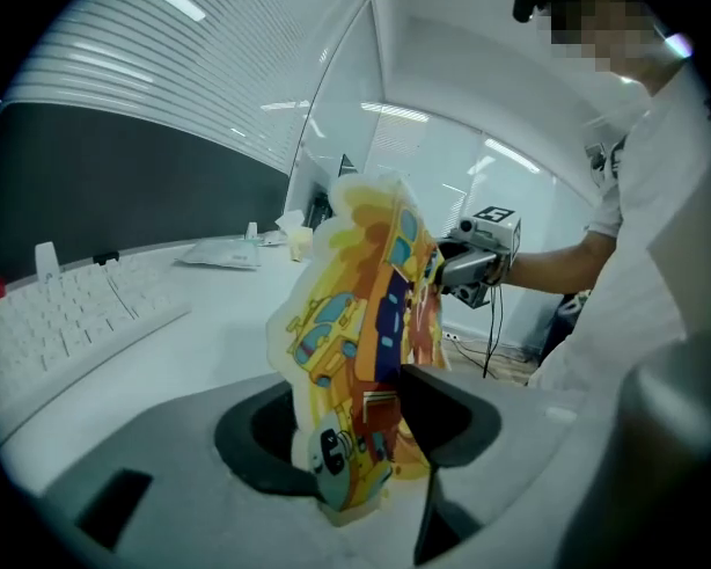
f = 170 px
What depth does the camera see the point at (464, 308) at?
180.2 centimeters.
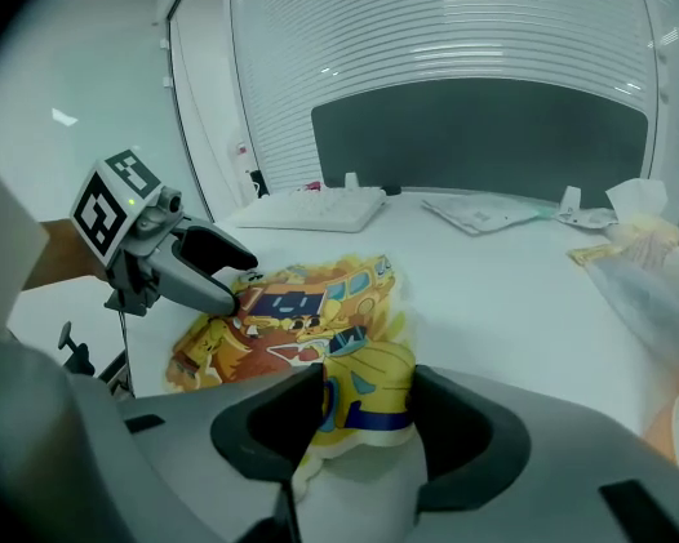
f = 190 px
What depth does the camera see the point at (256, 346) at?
14.7 centimeters.
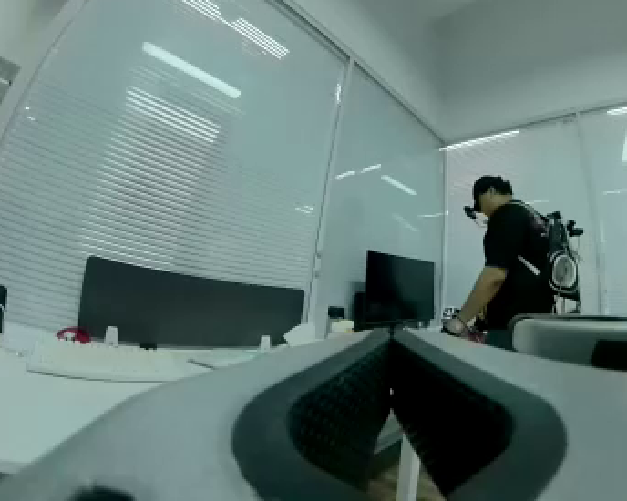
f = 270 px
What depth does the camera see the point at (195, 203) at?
99.6 centimeters.
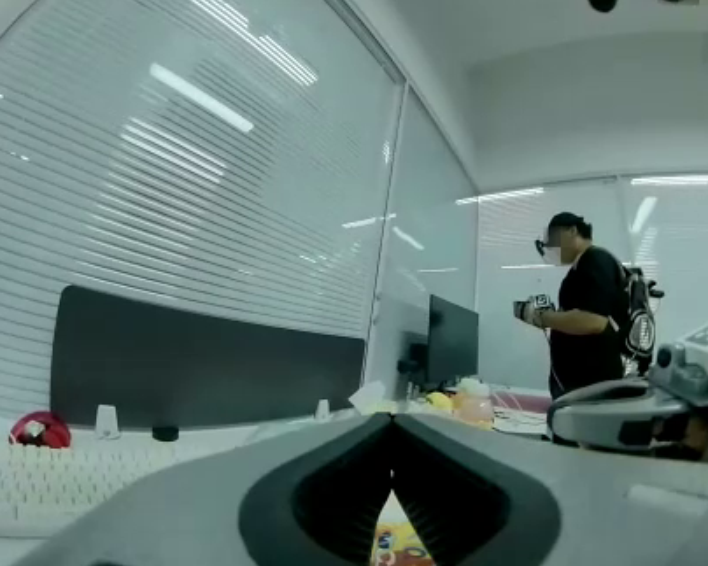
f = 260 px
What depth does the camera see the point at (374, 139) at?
103.6 centimeters.
